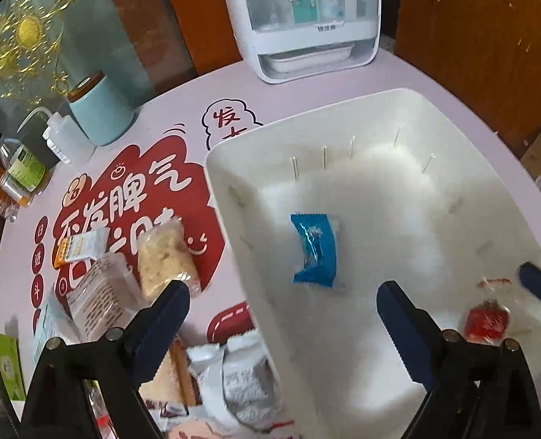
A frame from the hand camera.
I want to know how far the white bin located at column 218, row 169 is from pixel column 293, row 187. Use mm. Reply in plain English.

approx 95 mm

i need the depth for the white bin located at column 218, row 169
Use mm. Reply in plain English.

Around 224 mm.

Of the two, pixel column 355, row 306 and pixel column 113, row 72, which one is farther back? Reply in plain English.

Looks like pixel column 113, row 72.

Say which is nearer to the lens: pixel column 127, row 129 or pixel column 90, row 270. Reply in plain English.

That's pixel column 90, row 270.

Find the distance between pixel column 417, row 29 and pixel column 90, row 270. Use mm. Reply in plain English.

Straight line: 2202 mm.

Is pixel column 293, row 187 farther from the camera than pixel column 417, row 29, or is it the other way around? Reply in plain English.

It would be pixel column 417, row 29.

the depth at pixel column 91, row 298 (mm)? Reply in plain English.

Estimated at 210 mm.

